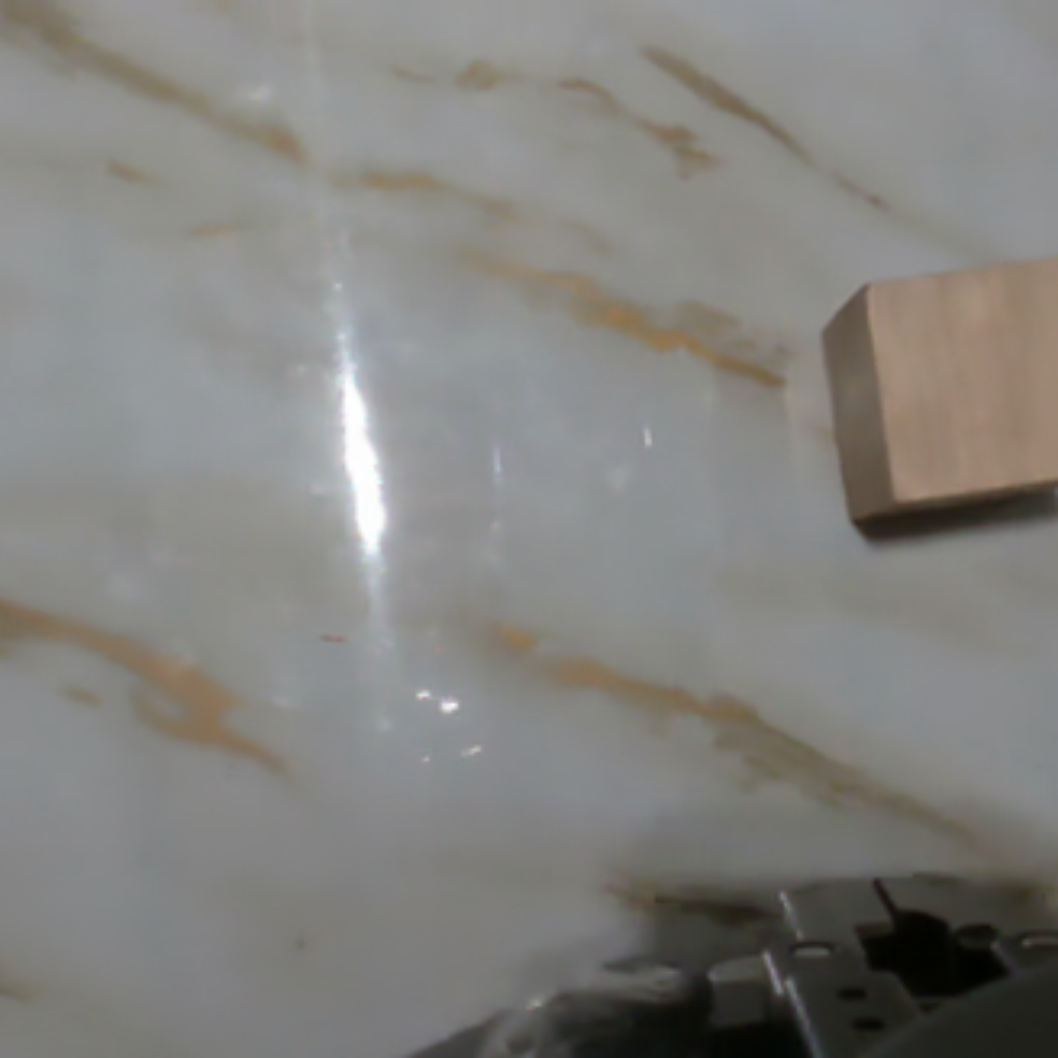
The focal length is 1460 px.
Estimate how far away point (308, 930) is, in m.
0.36
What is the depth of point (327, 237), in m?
0.37
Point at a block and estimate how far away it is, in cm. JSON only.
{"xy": [959, 349], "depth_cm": 32.9}
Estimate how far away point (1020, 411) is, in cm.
32.9
